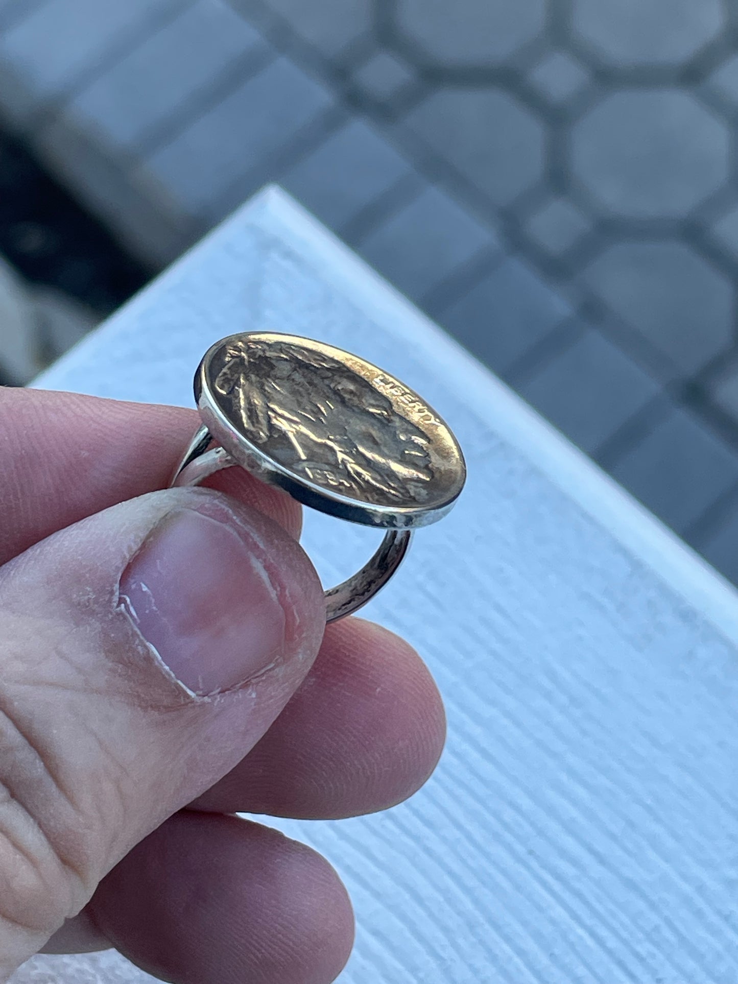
**What is the Euclidean distance between the silver ring shank near (337,594) and the ring near (325,441)? Give it in m. Leave out the unit.**
0.021

**I want to know how far the silver ring shank near (337,594) is from the camera. Give it in m. Leave out the unit.**
0.133

**the depth at the surface at (393,702)? Give it in m. Leave out the unit.**
0.141

**What's the camera depth reading for the ring near (325,441)? Give it in m. Leave out the unit.**
0.115

**I want the one farther from the camera, the surface at (530,702) or the surface at (42,652).**
surface at (530,702)

**In this picture, how far from the camera is the surface at (81,663)? Give it in m. Leave out the unit.**
0.111

**How far is the surface at (393,702) from the surface at (81,663)? Give it in m. Leave out the unit.**
0.037

